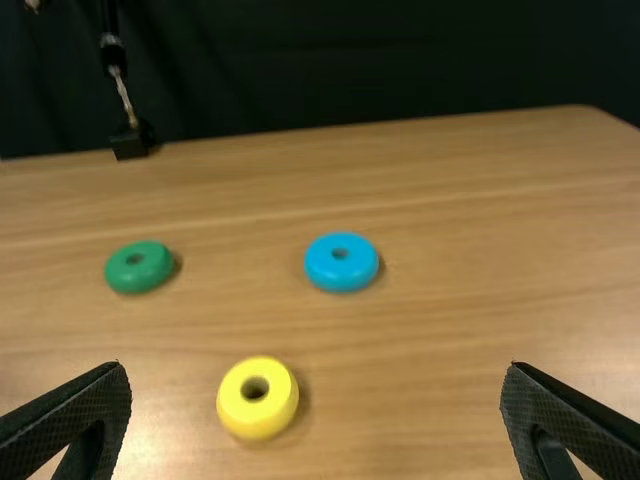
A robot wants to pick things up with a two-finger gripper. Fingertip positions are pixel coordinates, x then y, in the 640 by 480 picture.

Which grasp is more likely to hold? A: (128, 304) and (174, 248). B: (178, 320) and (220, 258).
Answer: A

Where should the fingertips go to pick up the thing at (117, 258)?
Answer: [[96, 291], [184, 255]]

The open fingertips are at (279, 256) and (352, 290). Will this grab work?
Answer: No

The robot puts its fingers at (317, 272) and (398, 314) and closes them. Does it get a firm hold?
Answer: No

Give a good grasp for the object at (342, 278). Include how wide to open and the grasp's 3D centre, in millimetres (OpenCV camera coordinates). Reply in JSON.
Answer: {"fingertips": [[293, 270], [390, 267]], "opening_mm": 83, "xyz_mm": [24, 24, 333]}

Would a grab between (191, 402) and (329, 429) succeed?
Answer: Yes

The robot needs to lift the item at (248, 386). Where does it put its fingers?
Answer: [[203, 426], [314, 384]]

